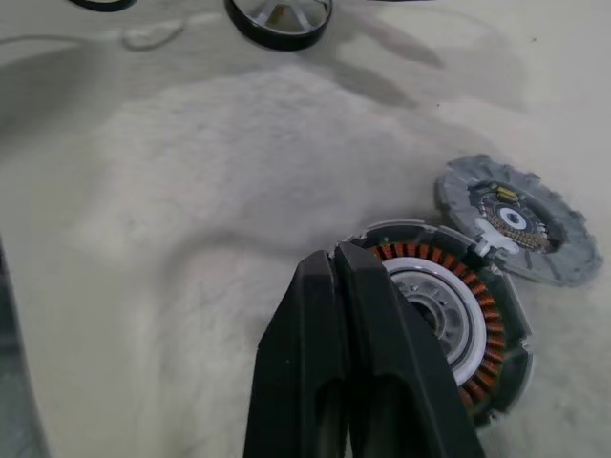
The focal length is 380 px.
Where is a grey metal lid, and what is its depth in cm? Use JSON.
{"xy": [478, 188], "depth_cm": 20.7}
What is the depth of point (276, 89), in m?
0.24
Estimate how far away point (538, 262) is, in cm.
17.6
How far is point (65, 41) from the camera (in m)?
0.23
